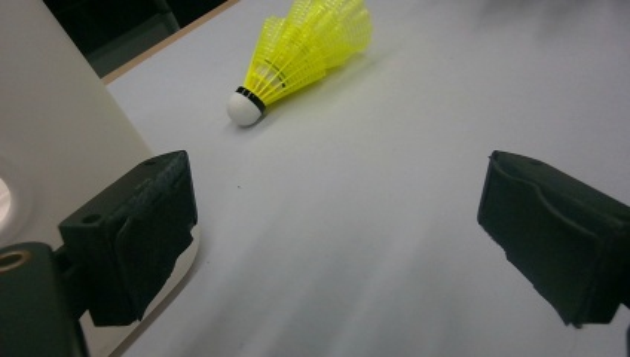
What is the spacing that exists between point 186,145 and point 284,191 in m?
0.111

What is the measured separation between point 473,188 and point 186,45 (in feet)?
1.342

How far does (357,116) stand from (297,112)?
51mm

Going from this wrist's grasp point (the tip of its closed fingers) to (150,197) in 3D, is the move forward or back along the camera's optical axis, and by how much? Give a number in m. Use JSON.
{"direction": "back", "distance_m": 0.037}

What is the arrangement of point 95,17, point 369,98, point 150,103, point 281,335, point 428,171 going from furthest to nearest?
point 95,17 → point 150,103 → point 369,98 → point 428,171 → point 281,335

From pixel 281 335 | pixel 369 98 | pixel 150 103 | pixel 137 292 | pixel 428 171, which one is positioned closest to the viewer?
pixel 137 292

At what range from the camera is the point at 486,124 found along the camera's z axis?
20.5cm

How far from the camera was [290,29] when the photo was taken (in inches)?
9.99

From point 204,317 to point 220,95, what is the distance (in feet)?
0.711

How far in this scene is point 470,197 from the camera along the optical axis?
6.70 inches

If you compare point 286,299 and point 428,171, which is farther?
point 428,171

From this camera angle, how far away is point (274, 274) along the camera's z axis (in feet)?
0.538

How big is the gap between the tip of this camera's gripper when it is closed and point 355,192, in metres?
0.079

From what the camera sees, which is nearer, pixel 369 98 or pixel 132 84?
pixel 369 98

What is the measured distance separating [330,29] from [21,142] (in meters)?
0.217

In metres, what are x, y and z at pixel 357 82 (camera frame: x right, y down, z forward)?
(0.036, -0.082, 0.274)

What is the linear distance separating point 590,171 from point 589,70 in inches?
3.93

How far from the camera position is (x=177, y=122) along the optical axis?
292mm

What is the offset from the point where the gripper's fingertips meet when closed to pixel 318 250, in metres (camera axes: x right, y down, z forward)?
(-0.008, 0.035, 0.056)

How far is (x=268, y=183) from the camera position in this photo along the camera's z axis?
21.1 centimetres

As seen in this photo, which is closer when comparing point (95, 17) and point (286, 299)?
point (286, 299)

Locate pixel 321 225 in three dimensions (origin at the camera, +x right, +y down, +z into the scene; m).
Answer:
(0.004, 0.026, 0.179)

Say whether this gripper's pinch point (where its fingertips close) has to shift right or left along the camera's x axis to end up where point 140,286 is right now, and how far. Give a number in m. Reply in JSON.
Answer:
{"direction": "left", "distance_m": 0.048}

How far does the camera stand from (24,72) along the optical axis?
104 mm

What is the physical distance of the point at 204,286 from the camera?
0.168 metres

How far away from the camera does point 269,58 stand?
249 mm

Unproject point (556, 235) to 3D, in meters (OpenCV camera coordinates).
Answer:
(0.053, 0.012, 0.070)
